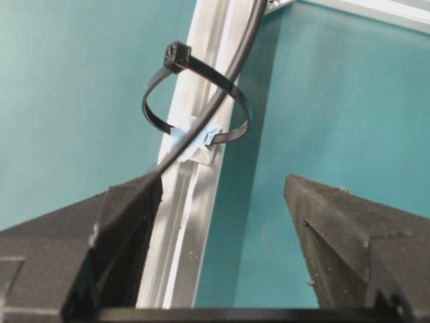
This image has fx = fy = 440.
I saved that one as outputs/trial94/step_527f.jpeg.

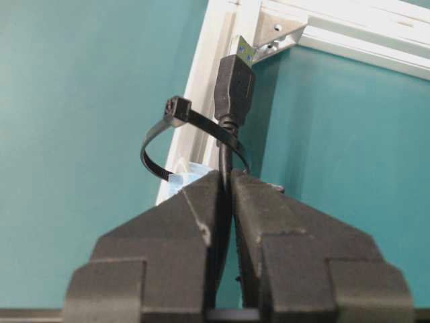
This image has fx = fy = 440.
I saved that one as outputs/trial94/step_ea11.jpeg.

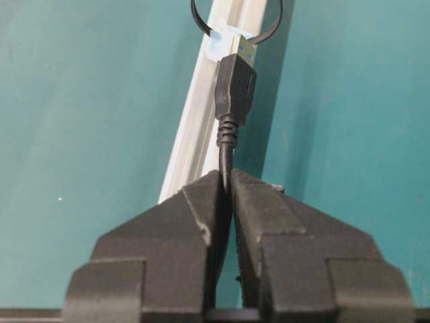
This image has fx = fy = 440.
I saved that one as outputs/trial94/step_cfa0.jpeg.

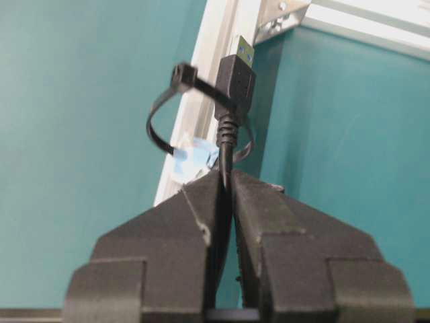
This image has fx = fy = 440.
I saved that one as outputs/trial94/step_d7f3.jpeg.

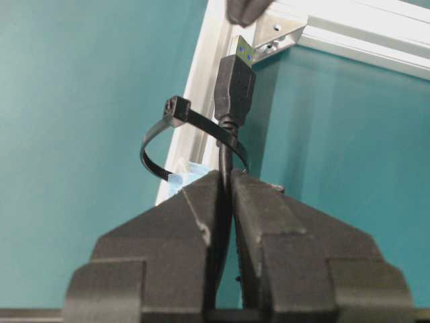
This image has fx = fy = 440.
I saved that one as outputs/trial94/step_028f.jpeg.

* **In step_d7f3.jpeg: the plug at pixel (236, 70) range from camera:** 158mm
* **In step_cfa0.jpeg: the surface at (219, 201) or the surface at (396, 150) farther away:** the surface at (396, 150)
